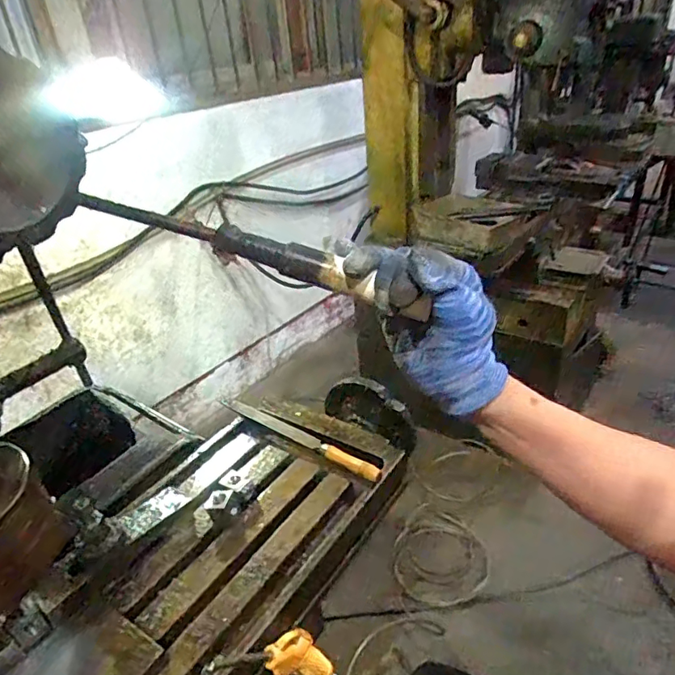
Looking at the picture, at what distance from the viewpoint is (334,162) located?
8.027ft

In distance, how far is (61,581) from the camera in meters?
0.473

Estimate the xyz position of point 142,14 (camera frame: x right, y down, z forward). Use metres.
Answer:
(-0.567, -0.941, 1.551)

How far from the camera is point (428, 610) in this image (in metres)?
1.377

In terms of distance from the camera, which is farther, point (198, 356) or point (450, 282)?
point (198, 356)

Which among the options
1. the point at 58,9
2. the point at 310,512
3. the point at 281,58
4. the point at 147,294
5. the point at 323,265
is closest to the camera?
the point at 323,265

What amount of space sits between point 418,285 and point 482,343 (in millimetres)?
57

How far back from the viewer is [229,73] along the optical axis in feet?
6.151

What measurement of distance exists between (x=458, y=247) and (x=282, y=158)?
1147 millimetres

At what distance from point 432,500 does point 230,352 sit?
1.044 meters

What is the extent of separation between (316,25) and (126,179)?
3.266 feet

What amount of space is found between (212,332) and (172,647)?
5.405 ft

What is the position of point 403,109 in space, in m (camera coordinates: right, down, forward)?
(0.202, -0.692, 1.613)

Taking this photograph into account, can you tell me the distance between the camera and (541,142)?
1435 mm

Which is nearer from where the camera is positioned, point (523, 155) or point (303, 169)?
point (523, 155)

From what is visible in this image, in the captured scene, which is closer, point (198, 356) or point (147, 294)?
point (147, 294)

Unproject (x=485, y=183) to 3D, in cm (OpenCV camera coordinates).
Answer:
(44.5, -46.2, 158.5)

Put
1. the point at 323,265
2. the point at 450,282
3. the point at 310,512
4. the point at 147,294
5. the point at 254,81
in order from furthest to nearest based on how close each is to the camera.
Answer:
the point at 254,81 → the point at 147,294 → the point at 310,512 → the point at 323,265 → the point at 450,282

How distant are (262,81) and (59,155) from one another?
1.997 metres

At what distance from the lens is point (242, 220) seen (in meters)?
2.087

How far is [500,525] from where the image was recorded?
1.522m

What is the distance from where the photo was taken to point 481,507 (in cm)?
158.1

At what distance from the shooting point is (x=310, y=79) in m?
2.430
